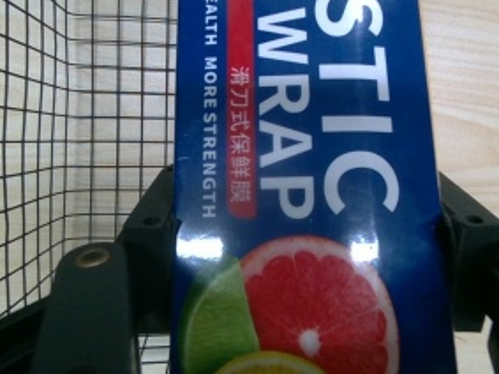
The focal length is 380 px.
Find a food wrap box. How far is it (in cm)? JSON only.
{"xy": [312, 291], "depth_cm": 7.3}
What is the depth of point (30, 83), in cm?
19.7
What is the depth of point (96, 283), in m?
0.063
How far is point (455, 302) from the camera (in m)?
0.076
